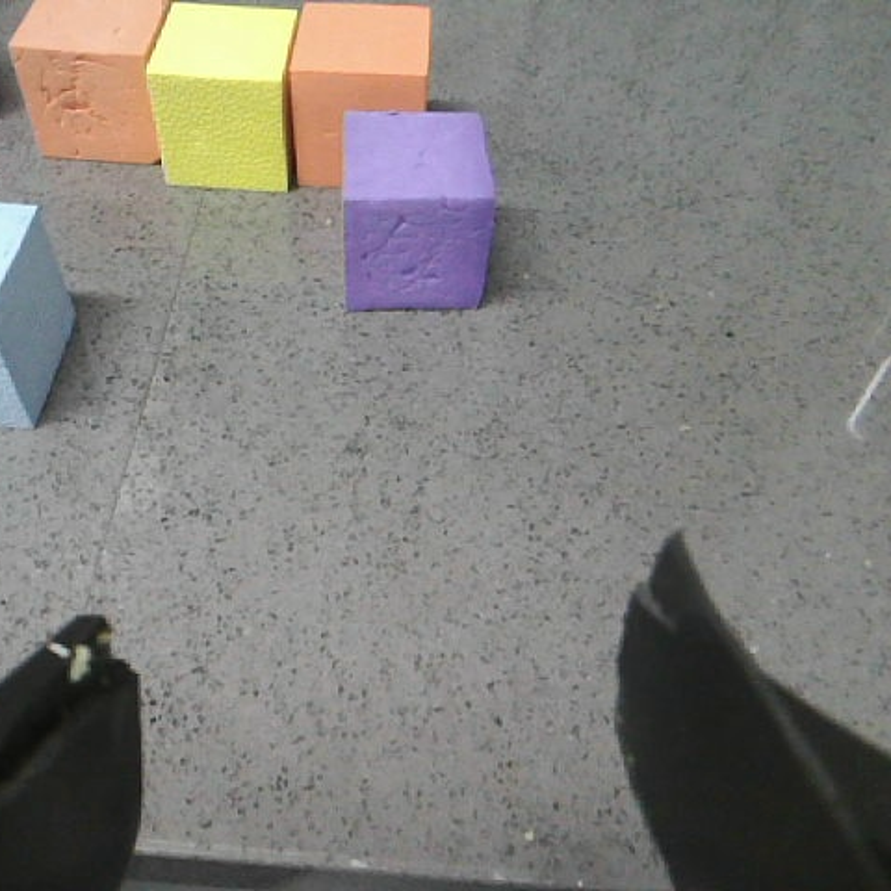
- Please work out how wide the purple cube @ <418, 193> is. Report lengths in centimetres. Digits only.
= 5.7
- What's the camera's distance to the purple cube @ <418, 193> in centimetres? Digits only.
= 34.8
